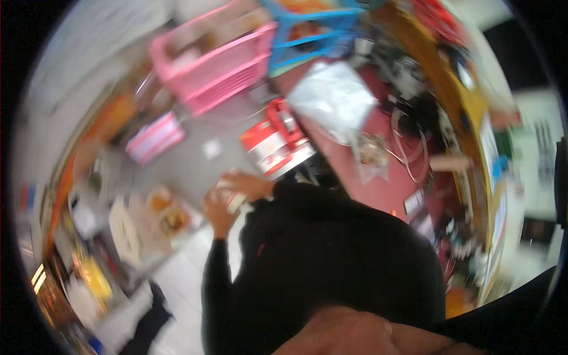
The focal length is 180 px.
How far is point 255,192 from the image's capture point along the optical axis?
0.648 meters

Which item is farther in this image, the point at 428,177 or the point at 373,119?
the point at 428,177

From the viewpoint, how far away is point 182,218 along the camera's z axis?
2.007 ft

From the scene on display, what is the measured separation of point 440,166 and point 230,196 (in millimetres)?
1165

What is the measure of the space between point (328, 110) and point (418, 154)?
1.849ft

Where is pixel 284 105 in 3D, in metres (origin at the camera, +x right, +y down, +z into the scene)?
(-0.024, -0.276, 0.613)

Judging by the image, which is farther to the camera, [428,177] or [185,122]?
[428,177]

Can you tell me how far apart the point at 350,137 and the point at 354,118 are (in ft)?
0.274

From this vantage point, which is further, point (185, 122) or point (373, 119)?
point (373, 119)

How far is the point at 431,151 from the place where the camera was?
81.1cm

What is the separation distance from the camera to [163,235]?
0.562m

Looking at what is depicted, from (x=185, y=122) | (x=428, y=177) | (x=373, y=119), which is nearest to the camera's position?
(x=185, y=122)

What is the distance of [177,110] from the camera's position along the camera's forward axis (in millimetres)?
546

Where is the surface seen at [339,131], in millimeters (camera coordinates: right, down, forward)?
(193, -201, 681)

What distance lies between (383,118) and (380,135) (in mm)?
122

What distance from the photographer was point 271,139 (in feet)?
2.067

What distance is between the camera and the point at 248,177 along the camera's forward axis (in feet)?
2.074

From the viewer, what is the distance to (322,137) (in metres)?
0.692

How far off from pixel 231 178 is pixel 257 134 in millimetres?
180

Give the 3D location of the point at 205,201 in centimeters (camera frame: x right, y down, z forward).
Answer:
(-29.6, 6.4, 58.3)

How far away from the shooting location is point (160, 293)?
4.195 feet

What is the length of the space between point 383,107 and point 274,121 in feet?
1.707

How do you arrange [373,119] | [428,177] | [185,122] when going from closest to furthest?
[185,122]
[373,119]
[428,177]
